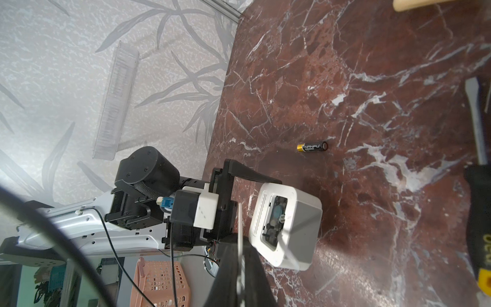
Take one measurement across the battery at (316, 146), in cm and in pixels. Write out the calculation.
Physical span ≈ 4.9 cm
Opposite edges: (297, 148), (327, 145)
Span in pixels = √((327 - 297)² + (148 - 145)²) = 30 px
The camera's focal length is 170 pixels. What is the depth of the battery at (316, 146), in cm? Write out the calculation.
Distance from the camera = focal length · physical span / span in pixels = 170 · 4.9 / 30 = 27.8 cm
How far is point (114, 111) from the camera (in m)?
0.641
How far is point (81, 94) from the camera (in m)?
0.596
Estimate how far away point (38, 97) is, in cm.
55.3
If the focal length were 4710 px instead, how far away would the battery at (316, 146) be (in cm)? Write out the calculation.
Distance from the camera = focal length · physical span / span in pixels = 4710 · 4.9 / 30 = 769.3 cm
